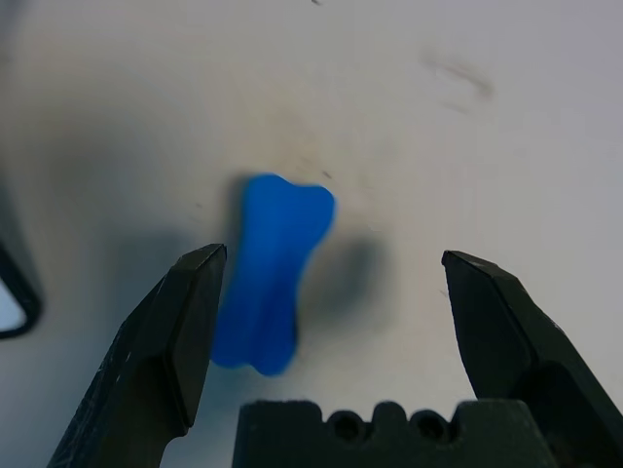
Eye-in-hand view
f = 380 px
Find the distance between point (158, 83) and the camera. A rough figure will do.
Answer:
Roughly 151 millimeters from the viewpoint.
Estimate the real-world distance between point (221, 324) and the eraser at (267, 282). A rough figure will do.
Answer:
The distance is about 21 millimeters.
What is the depth value of the eraser at (267, 282)? A rough figure will do.
Answer:
The camera is 132 millimeters from the eraser at (267, 282).
What distance is point (106, 196) from the camera at? A rough figure will do.
Answer:
It's 144 millimeters away.
Depth estimate for point (197, 171), please. A rough figure will do.
Answer:
145 millimeters or so.
Range to point (375, 55)? A rough figure will do.
Answer:
The depth is 150 millimeters.
Find the distance between point (221, 324) and the camera. A rough figure will do.
Answer:
I'd say 130 millimeters.
For this image, is point (565, 146) less than 70 millimeters away from the camera? (Y/N)
Answer:
N
